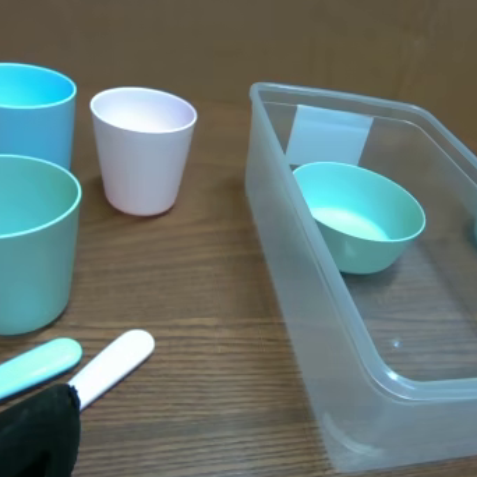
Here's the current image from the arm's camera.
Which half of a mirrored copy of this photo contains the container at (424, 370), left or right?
left
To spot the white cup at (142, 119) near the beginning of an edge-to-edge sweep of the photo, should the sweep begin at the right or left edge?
left
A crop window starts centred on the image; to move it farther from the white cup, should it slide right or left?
right
